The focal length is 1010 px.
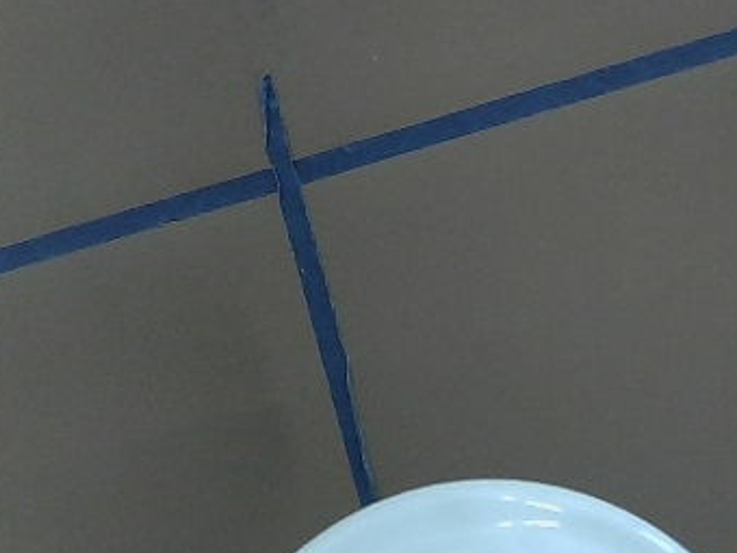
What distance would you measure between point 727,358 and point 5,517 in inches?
10.84

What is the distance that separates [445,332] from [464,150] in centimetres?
6.9

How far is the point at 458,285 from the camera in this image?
14.75 inches

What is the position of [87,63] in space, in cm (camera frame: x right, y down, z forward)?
(-10.9, -8.3, 40.6)

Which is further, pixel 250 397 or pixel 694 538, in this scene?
pixel 250 397

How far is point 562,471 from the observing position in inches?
14.22

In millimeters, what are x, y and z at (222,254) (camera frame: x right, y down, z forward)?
(-55, -8, 389)

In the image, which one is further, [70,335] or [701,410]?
[70,335]

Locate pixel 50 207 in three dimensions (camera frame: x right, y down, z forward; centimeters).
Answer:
(-12.2, -2.7, 40.0)

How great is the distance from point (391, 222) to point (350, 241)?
0.017 metres

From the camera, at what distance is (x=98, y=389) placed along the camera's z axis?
38.9 centimetres

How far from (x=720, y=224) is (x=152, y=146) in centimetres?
21.7

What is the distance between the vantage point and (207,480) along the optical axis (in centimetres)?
37.9

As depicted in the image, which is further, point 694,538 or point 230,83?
point 230,83

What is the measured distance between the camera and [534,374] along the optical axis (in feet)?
1.203

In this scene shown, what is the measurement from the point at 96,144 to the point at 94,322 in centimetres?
6.9

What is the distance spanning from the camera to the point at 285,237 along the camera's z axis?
386mm

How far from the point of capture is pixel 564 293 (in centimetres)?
36.9

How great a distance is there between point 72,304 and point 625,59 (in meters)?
0.230

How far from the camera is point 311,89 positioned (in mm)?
392

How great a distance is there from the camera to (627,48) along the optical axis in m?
0.377
